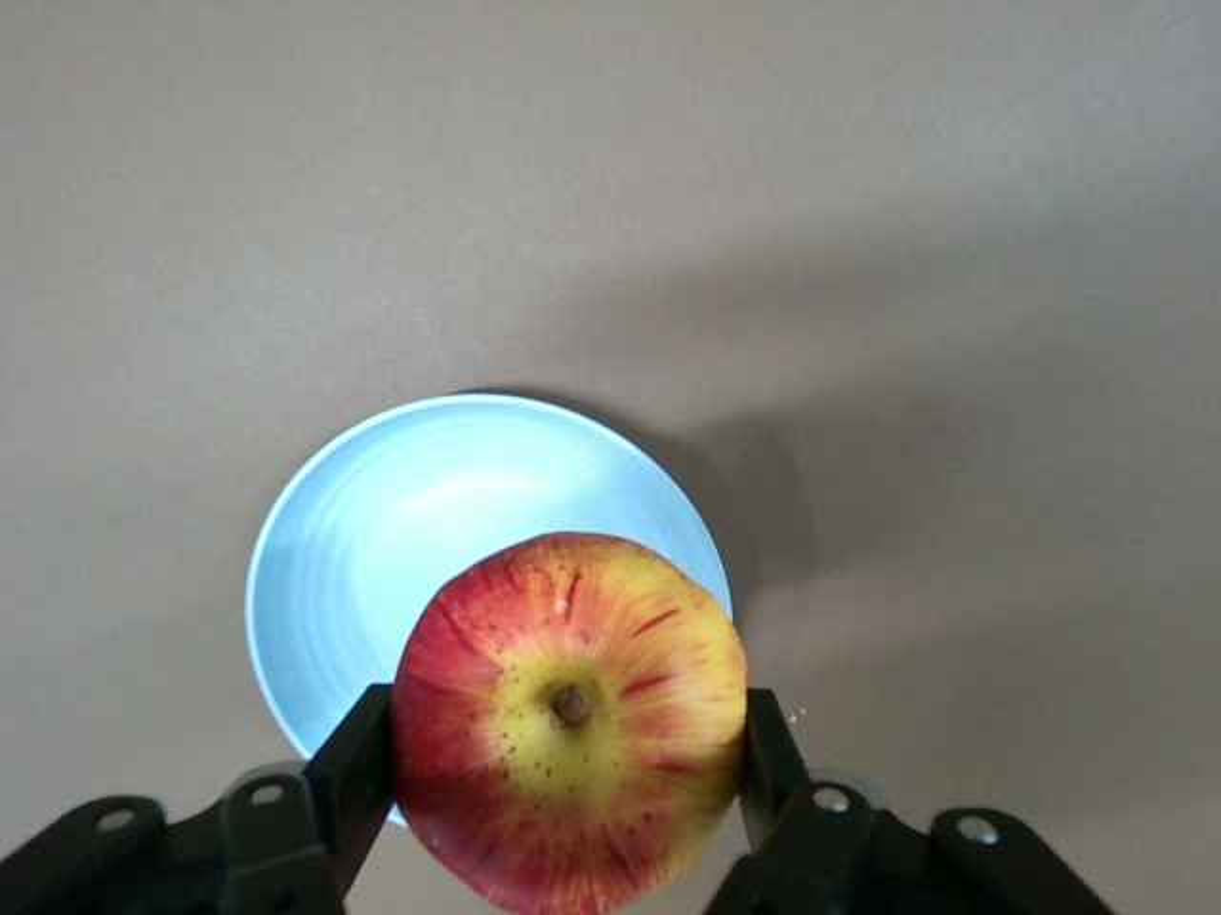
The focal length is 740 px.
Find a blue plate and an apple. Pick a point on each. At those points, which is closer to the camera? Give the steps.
Blue plate: at (443, 481), depth ≈ 30.8 cm
Apple: at (569, 691), depth ≈ 13.3 cm
Comparison: 13.3 < 30.8
Closer to the camera: apple
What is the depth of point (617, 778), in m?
0.129
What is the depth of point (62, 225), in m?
0.293
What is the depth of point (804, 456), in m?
0.311
